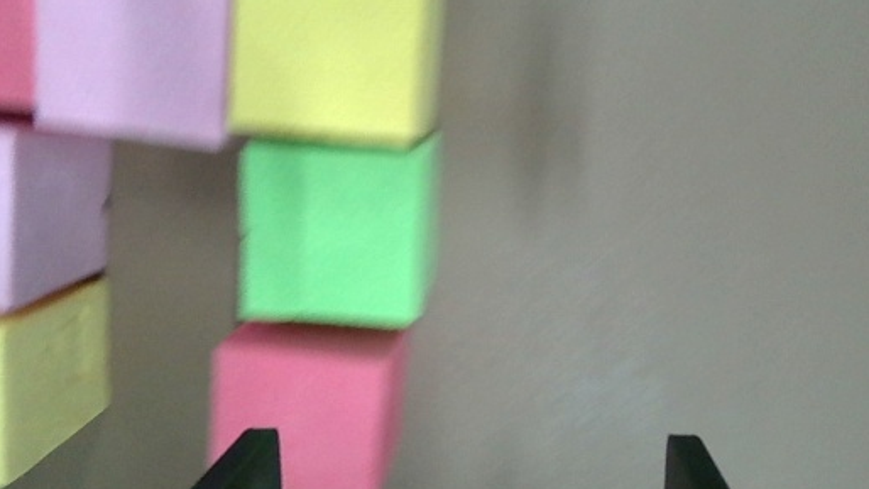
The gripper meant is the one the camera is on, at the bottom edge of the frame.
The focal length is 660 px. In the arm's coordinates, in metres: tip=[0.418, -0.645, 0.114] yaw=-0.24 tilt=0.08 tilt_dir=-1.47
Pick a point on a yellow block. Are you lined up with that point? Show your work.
Yellow block: at (39, 357)
Spot straight below the gripper: (484, 319)
Error right in the image ≈ -0.162 m
Error up in the image ≈ 0.003 m
Image right, in the arm's axes = (cos(yaw), sin(yaw)) = (cos(-0.24), sin(-0.24)) = (0.971, -0.238)
Image up, in the arm's axes = (-sin(yaw), cos(yaw)) = (0.238, 0.971)
Move = error right × image right + error up × image up = -0.162 × (0.971, -0.238) + 0.003 × (0.238, 0.971) = (-0.157, 0.041) m
New position = tip + move = (0.418, -0.645) + (-0.157, 0.041) = (0.261, -0.604) m
Distance to move = √((-0.157)² + 0.041²) = 0.162 m
Lined up (within 0.02 m)? 0.162 ≥ 0.02, so no
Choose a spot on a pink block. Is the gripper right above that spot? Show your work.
Pink block: at (320, 383)
Spot straight below the gripper: (484, 319)
Error right in the image ≈ -0.055 m
Error up in the image ≈ -0.001 m
Image right, in the arm's axes = (cos(yaw), sin(yaw)) = (cos(-0.24), sin(-0.24)) = (0.971, -0.238)
Image up, in the arm's axes = (-sin(yaw), cos(yaw)) = (0.238, 0.971)
Move = error right × image right + error up × image up = -0.055 × (0.971, -0.238) + (-0.001) × (0.238, 0.971) = (-0.054, 0.012) m
New position = tip + move = (0.418, -0.645) + (-0.054, 0.012) = (0.364, -0.633) m
Distance to move = √((-0.054)² + 0.012²) = 0.055 m
Lined up (within 0.02 m)? 0.055 ≥ 0.02, so no
